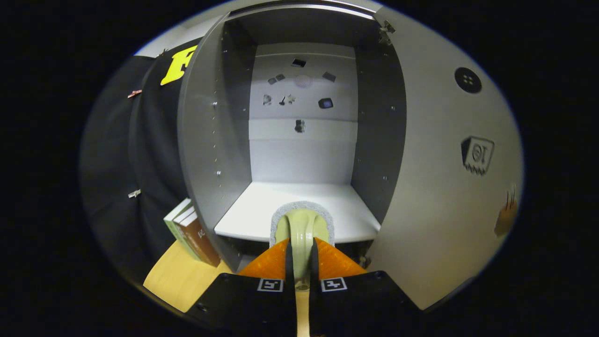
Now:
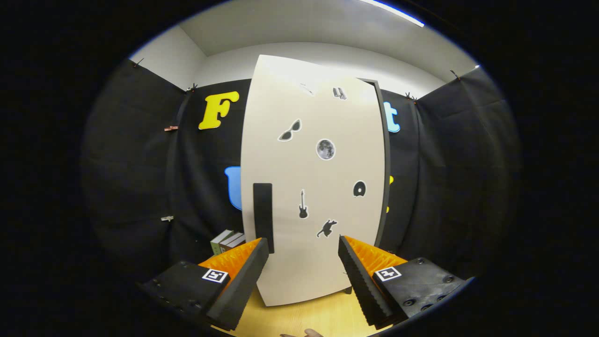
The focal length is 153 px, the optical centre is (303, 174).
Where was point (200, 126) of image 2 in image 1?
[162, 82]
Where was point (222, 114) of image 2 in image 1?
[187, 64]
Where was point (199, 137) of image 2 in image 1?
[160, 93]
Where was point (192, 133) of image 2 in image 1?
[154, 91]
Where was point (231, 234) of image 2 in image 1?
[190, 206]
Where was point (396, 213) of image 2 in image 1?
hidden
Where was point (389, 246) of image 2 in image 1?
hidden
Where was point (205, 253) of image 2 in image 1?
hidden
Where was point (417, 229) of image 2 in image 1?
hidden
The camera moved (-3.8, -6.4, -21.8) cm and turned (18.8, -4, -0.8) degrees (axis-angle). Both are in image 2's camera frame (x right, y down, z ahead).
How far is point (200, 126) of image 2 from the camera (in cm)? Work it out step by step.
Match in image 1: (162, 82)
Lens distortion: too large to triangulate
Estimated depth ≈ 77.5 cm
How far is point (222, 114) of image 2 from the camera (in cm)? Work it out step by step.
Match in image 1: (187, 64)
Lens distortion: too large to triangulate
Estimated depth ≈ 78.2 cm
